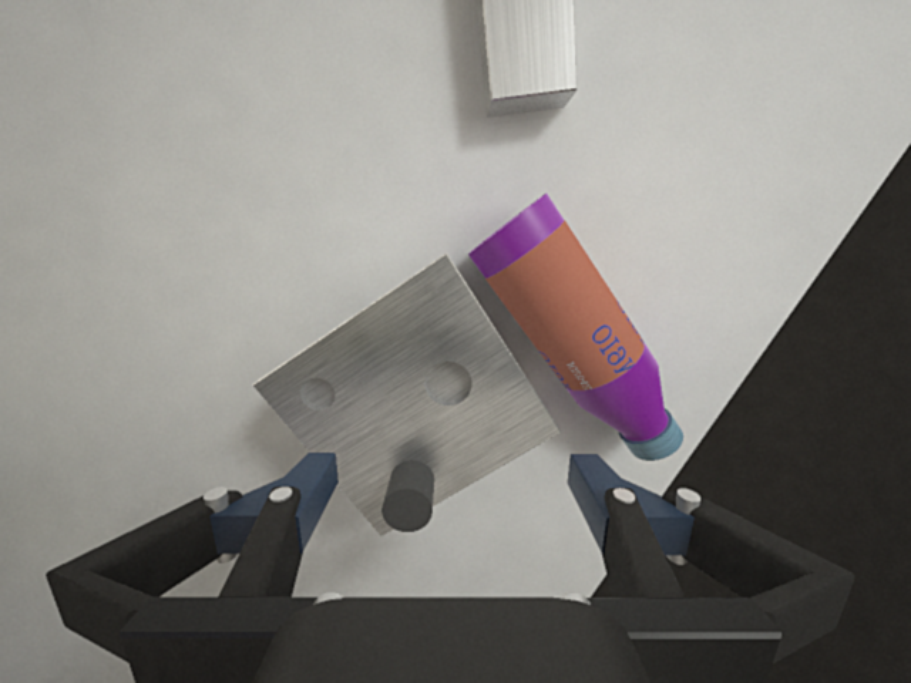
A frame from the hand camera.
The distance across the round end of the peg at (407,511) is 19 mm.
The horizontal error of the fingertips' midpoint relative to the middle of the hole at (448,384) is 12 mm.
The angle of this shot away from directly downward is 13°.
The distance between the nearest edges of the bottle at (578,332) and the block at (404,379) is 9 mm.
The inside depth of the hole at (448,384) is 5 mm.
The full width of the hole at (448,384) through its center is 19 mm.
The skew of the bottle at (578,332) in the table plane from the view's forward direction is 33°.
